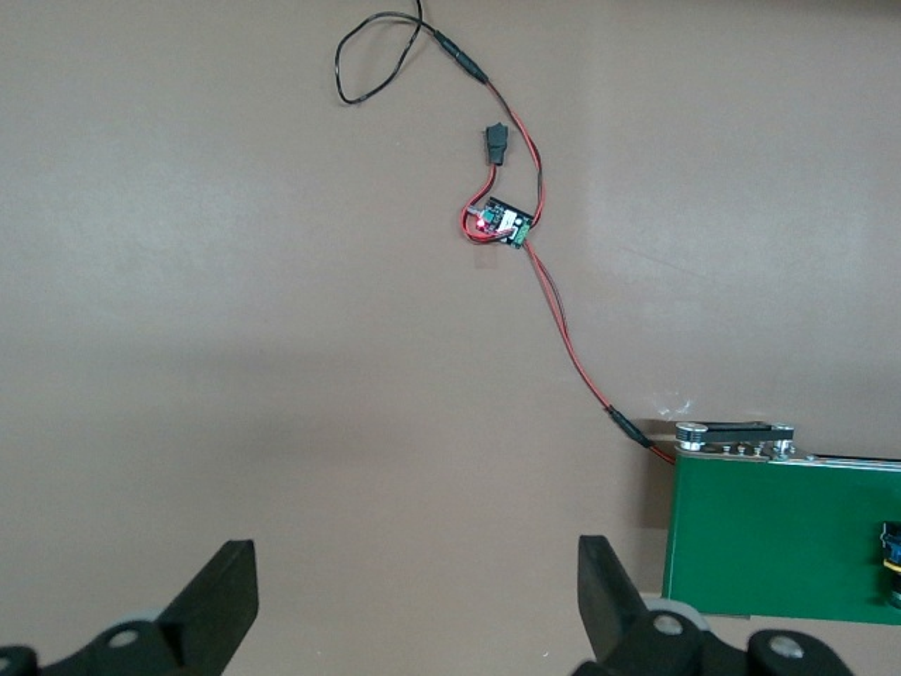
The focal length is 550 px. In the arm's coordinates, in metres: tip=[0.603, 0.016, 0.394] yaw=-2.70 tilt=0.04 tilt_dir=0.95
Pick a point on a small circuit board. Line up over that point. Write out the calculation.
Small circuit board: pixel (499, 217)
Where the gripper would land: (459, 362)
Offset right in the image: about 0.043 m
Offset up in the image: about 0.145 m
Image right, in the arm's axes = (cos(yaw), sin(yaw)) = (cos(-2.70), sin(-2.70)) = (-0.904, -0.427)
Image up, in the arm's axes = (-sin(yaw), cos(yaw)) = (0.427, -0.904)
Move = offset right * image right + offset up * image up = 0.043 * (-0.904, -0.427) + 0.145 * (0.427, -0.904) = (0.023, -0.149) m
Goal = tip + move = (0.603, 0.016) + (0.023, -0.149) = (0.626, -0.133) m
Distance to move = sqrt(0.023^2 + (-0.149)^2) = 0.151 m
Lined up before moving (within 0.02 m)? 0.151 >= 0.02, so no
